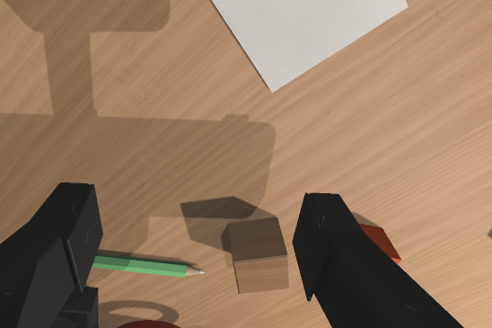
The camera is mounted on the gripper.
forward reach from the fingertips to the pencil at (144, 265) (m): 0.087
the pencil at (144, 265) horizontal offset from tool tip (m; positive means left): 0.045
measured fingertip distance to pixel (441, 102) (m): 0.166
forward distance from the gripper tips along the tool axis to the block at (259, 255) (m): 0.066
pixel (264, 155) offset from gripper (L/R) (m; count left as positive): -0.037
